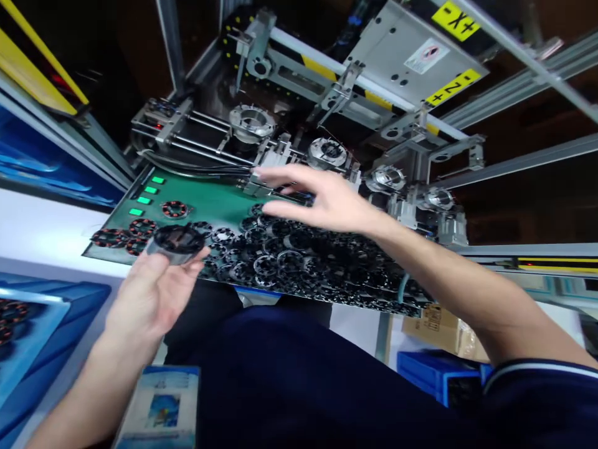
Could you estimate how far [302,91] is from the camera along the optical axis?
18.16 inches

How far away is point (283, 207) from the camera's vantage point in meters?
0.233

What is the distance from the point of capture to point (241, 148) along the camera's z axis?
46.9 centimetres

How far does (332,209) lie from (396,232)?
0.085m

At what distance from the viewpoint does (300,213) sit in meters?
0.233

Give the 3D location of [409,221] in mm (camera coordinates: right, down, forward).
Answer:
(264, -11, 508)

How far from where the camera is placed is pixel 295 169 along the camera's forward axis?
23.8 centimetres

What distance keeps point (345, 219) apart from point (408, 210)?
355mm

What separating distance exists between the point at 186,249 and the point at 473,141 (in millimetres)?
674

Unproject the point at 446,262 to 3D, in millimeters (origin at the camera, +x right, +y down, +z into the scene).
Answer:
(177, 61, 259)

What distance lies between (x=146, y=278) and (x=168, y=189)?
0.360m

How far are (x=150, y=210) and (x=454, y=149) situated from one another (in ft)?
2.557

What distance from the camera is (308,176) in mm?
235

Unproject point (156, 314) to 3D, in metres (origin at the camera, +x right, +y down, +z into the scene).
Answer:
(-0.159, 0.132, 0.201)

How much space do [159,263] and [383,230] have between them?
0.800ft

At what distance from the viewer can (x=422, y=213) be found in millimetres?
803

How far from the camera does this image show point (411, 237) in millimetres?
251

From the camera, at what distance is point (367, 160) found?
862mm
